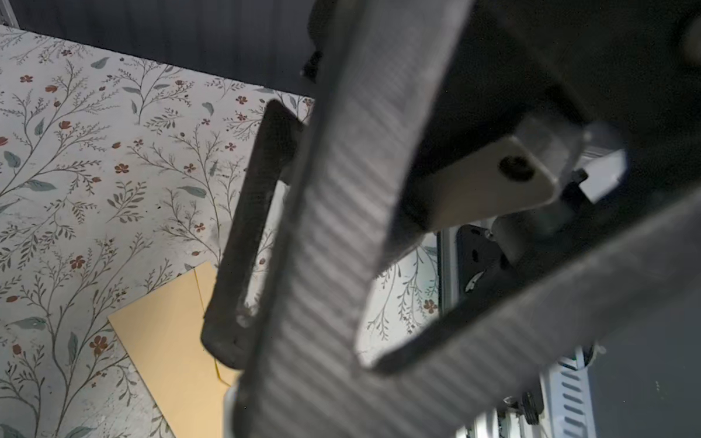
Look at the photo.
What's the camera depth reading for the point at (59, 424) (m)?
0.262 m
Determine the distance from the point at (48, 32) to the point at (58, 124). Use m.
0.266 m
I'd like to know the distance between the point at (696, 117) and the point at (518, 191). Use m.
0.047 m
What's the distance to the point at (518, 191) from the camera position (m)?
0.105 m
I need to know which is nearer the camera, the point at (132, 87) or the point at (48, 32).
the point at (132, 87)
Estimate the distance that separates the point at (67, 70) and the point at (132, 87). Use m.
0.097 m
From this vantage point, how far off is the point at (58, 124) (m)?
0.445 m
